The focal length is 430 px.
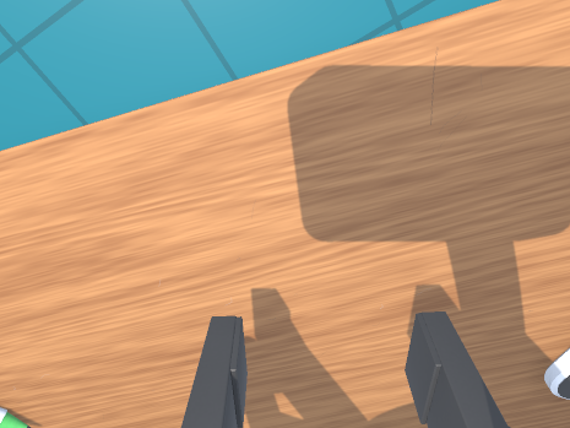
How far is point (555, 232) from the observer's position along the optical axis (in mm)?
140

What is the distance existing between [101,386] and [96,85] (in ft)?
0.420

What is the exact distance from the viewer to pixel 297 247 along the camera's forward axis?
0.142m

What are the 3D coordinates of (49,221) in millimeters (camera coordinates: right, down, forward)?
(-74, 2, 135)

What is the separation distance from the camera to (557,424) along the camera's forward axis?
20.0cm

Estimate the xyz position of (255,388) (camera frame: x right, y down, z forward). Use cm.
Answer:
(-1.3, 7.4, 18.1)

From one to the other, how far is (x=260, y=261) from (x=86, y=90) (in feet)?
0.239

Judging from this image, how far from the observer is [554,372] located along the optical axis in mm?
172

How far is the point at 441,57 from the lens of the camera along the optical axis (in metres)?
0.110

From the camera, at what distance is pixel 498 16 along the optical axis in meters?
0.105

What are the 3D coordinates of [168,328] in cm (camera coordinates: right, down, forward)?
(-4.4, 4.3, 16.1)

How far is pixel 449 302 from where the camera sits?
156 mm

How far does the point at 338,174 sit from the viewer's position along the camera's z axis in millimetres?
127

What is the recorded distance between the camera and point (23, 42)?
107 mm

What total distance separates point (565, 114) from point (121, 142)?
0.125 metres
